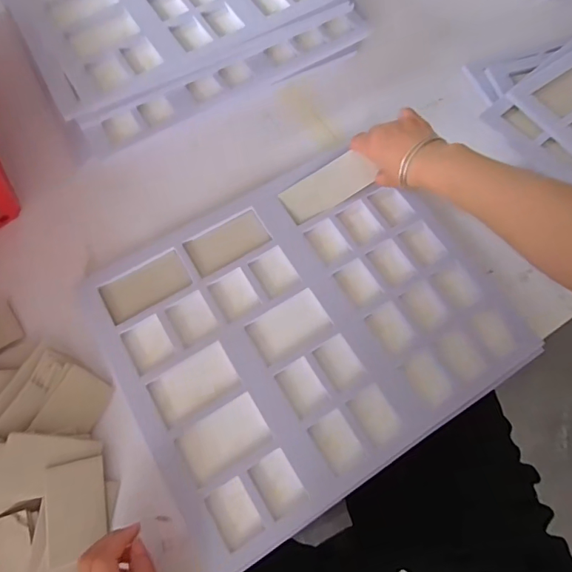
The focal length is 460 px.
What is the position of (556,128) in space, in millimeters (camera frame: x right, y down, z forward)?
(353, -208, 595)

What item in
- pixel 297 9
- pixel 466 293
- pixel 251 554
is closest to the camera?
pixel 251 554

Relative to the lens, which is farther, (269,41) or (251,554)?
(269,41)

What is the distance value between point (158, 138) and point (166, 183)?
60 millimetres

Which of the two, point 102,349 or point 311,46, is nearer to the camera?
point 102,349

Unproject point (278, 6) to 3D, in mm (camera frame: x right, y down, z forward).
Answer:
(-11, -389, 609)

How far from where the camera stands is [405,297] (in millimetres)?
545

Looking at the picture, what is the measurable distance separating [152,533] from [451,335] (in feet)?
1.255

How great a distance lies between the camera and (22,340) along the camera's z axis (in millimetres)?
516

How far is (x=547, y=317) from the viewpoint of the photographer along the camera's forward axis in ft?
1.768

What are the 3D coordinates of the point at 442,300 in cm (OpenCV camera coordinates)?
(18.6, 1.5, 55.1)

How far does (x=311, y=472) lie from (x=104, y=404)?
0.232m

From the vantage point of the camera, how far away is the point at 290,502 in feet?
1.519

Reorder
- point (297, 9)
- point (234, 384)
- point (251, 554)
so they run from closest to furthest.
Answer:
point (251, 554) < point (234, 384) < point (297, 9)

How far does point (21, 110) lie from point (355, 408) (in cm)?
57.9

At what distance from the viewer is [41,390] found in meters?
0.476

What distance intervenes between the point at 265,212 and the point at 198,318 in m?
0.160

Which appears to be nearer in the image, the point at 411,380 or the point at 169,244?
the point at 411,380

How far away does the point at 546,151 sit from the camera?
0.589 meters

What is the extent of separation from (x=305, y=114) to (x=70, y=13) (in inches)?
13.72

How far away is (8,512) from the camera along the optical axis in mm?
434

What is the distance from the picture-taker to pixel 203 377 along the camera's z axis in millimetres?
504

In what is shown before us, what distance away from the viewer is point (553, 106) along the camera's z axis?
61.3 centimetres
